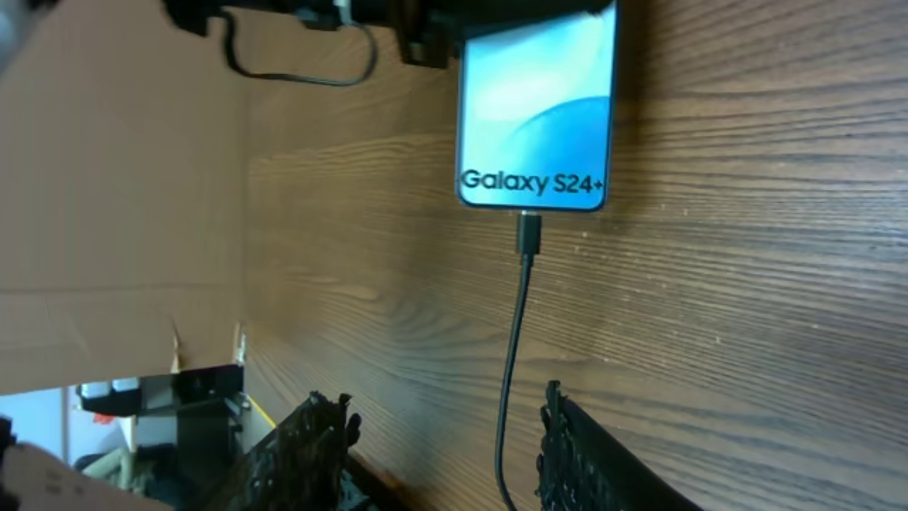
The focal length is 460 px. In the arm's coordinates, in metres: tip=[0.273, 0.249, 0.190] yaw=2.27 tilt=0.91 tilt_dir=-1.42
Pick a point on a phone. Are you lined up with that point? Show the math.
Phone: at (536, 68)
Going straight down, the gripper lands at: (751, 323)
Gap right in the picture ≈ -0.067 m
Gap up in the picture ≈ 0.123 m
Picture right, in the arm's axes = (cos(yaw), sin(yaw)) = (cos(2.27), sin(2.27)) = (-0.644, 0.765)
Picture up, in the arm's axes = (-sin(yaw), cos(yaw)) = (-0.765, -0.644)
Move = gap right × picture right + gap up × picture up = -0.067 × (-0.644, 0.765) + 0.123 × (-0.765, -0.644) = (-0.051, -0.130) m
Target = tip + move = (0.273, 0.249) + (-0.051, -0.130) = (0.222, 0.119) m
Distance to move = √((-0.051)² + (-0.130)²) = 0.140 m
Lined up (within 0.02 m)? 0.140 ≥ 0.02, so no
